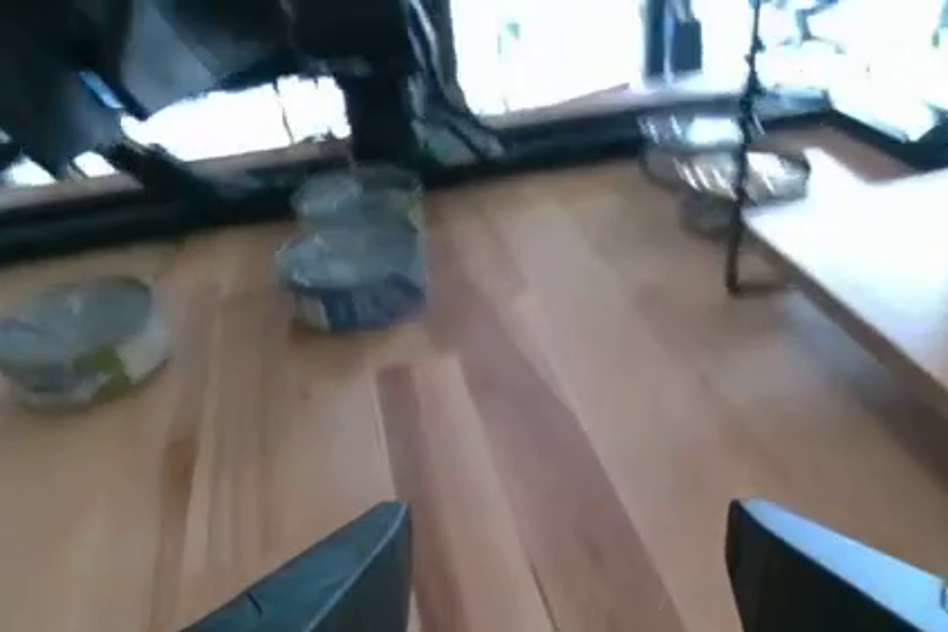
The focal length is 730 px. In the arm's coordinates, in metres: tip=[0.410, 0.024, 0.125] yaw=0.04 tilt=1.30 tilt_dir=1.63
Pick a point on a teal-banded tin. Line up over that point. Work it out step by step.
Teal-banded tin: at (77, 346)
Spot straight below the gripper: below the picture
Gap right in the picture ≈ -0.237 m
Gap up in the picture ≈ 0.231 m
Picture right, in the arm's axes = (cos(yaw), sin(yaw)) = (cos(0.04), sin(0.04)) = (0.999, 0.040)
Picture up, in the arm's axes = (-sin(yaw), cos(yaw)) = (-0.040, 0.999)
Move = gap right × picture right + gap up × picture up = -0.237 × (0.999, 0.040) + 0.231 × (-0.040, 0.999) = (-0.246, 0.221) m
New position = tip + move = (0.410, 0.024) + (-0.246, 0.221) = (0.164, 0.245) m
Distance to move = √((-0.246)² + 0.221²) = 0.331 m
Lined up to begin with (within 0.02 m)? 0.331 ≥ 0.02, so no
